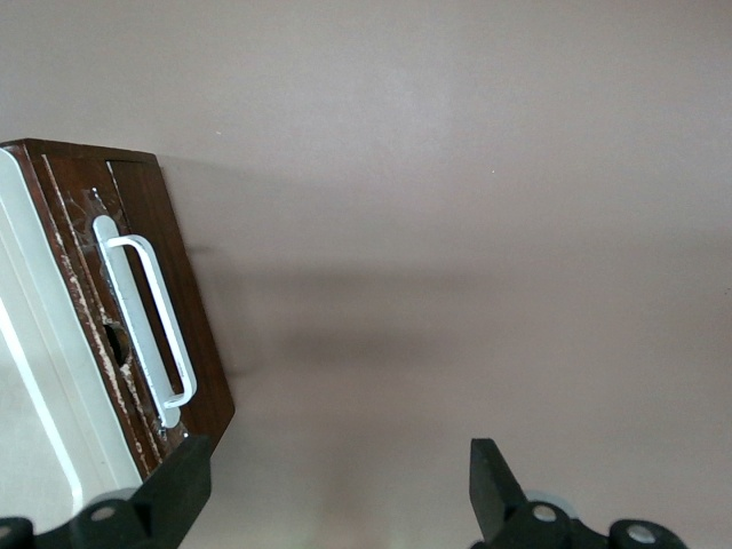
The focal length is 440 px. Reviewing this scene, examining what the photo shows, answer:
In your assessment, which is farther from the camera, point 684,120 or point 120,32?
point 684,120

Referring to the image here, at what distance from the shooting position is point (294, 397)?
617 mm

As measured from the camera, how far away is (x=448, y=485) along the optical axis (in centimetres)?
65.9

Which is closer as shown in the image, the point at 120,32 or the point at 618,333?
the point at 120,32

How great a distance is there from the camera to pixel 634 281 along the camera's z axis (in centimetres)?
58.3

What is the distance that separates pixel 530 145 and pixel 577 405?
1.205ft

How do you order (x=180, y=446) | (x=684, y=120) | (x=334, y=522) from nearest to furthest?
(x=180, y=446)
(x=684, y=120)
(x=334, y=522)

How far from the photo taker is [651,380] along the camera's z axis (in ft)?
2.036

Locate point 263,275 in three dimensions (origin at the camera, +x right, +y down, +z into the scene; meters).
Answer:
(-0.136, -0.007, 0.571)

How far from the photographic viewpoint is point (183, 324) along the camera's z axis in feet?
1.656

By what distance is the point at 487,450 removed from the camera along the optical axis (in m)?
0.135

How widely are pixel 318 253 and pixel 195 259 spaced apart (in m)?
0.157

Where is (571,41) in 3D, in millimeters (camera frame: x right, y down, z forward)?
(233, -276, 508)

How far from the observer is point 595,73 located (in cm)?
51.7

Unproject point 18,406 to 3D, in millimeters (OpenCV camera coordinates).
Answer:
(-237, 85, 298)

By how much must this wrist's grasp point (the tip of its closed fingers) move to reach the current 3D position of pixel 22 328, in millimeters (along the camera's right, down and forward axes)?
(-228, -19, 141)

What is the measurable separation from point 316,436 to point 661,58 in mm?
648

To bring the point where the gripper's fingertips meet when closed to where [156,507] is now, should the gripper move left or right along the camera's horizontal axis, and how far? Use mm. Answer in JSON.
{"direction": "left", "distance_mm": 41}

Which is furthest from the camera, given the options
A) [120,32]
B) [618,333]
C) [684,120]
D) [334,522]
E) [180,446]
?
[334,522]

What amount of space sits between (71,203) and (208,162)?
7.77 inches

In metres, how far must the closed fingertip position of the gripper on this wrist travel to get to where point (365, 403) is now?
0.473

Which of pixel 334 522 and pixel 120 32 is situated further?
pixel 334 522

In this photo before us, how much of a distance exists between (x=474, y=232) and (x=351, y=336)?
0.210 metres

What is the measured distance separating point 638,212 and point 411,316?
1.043 ft

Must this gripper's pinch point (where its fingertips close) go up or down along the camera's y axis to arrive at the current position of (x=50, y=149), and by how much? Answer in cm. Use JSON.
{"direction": "up", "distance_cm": 15.7}

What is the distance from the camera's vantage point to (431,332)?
59.6cm

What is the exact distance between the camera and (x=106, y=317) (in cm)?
37.9
